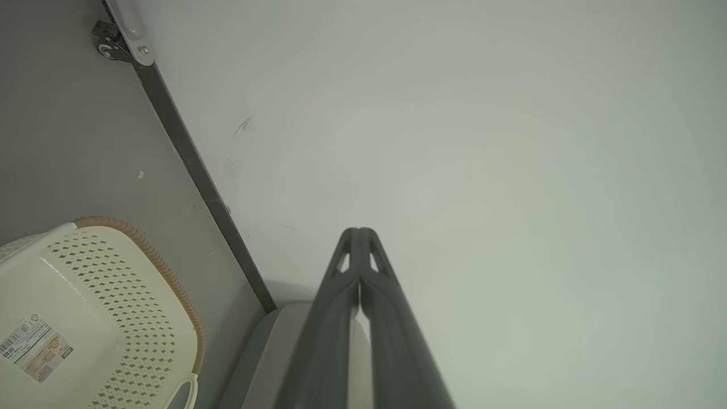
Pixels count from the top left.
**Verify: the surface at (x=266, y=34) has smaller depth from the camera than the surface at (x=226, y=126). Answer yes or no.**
Yes

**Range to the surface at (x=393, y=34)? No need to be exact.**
448 mm

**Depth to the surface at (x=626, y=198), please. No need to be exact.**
557 mm

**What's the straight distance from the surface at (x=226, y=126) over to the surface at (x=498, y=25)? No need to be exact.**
517 mm

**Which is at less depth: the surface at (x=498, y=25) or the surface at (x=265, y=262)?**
The surface at (x=498, y=25)

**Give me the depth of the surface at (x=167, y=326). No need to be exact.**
420 mm

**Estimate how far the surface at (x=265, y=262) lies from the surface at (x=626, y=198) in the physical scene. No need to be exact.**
849 mm

